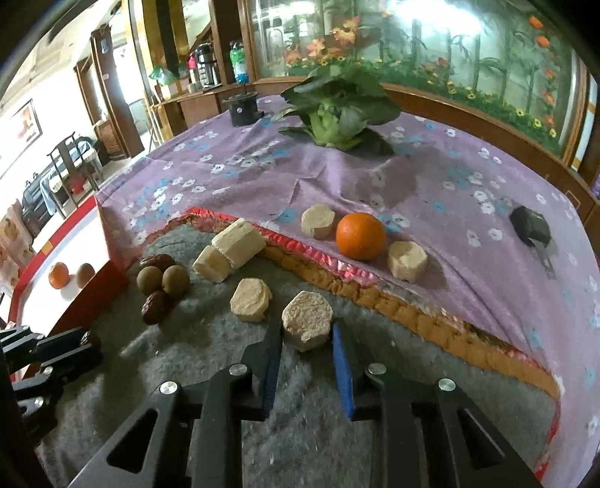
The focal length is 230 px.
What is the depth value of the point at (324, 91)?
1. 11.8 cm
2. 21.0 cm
2
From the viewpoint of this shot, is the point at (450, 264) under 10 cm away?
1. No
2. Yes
1
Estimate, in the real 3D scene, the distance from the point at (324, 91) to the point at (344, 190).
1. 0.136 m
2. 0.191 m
1
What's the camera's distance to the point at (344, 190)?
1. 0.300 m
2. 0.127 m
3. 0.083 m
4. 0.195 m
4
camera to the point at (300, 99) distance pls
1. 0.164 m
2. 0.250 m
2
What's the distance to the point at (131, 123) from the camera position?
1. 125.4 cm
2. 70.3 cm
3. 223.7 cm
3
